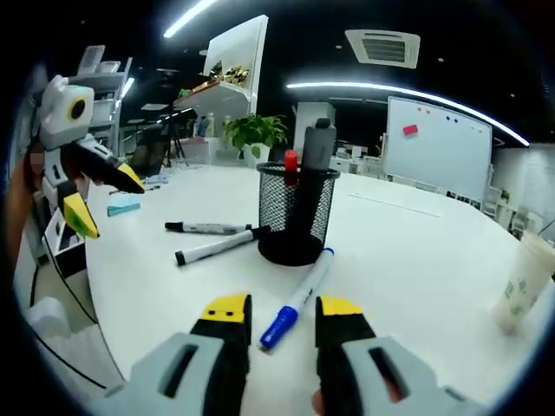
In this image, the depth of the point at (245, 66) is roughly 106.3cm.
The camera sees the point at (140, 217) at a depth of 25.9cm.
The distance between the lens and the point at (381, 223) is 31.7cm.
